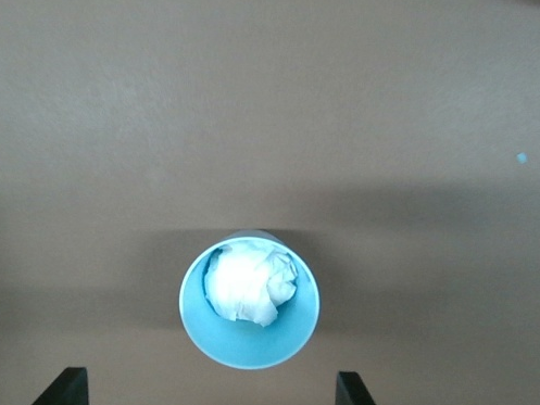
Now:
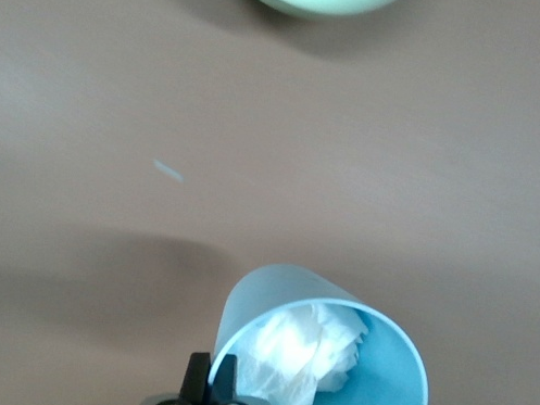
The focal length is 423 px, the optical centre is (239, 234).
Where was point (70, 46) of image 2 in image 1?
[420, 69]
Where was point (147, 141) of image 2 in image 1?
[499, 137]
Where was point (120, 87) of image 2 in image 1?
[469, 94]
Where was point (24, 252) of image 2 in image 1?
[402, 259]
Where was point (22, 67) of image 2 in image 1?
[382, 100]
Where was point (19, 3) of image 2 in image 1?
[372, 45]
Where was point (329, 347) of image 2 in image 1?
out of view
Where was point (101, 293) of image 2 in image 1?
[472, 282]
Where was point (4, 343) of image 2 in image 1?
[394, 340]
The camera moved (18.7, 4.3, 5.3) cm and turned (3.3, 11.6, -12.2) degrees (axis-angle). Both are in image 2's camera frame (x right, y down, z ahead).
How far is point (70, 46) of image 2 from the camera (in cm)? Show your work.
In image 1: (420, 69)
Lens distortion: small
Without the rotation = (420, 69) rotated by (-3.3, -11.6, 12.2) degrees = (349, 136)
Disparity in x = 349 - 70 = 279 px
Pixels from centre = 349 - 239 = 110 px
Depth = (focal length × move right - pixels from centre × move ahead) / disparity = (423 × 18.7 - 110 × 5.3) / 279 = (7910.1 - 583) / 279 = 7327.1 / 279 = 26.3 cm
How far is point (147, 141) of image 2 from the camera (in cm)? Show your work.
In image 1: (499, 137)
Lens distortion: small
Without the rotation = (499, 137) rotated by (-3.3, -11.6, 12.2) degrees = (402, 213)
Disparity in x = 402 - 147 = 255 px
Pixels from centre = 402 - 239 = 163 px
Depth = (focal length × move right - pixels from centre × move ahead) / disparity = (423 × 18.7 - 163 × 5.3) / 255 = (7910.1 - 863.9) / 255 = 7046.2 / 255 = 27.6 cm
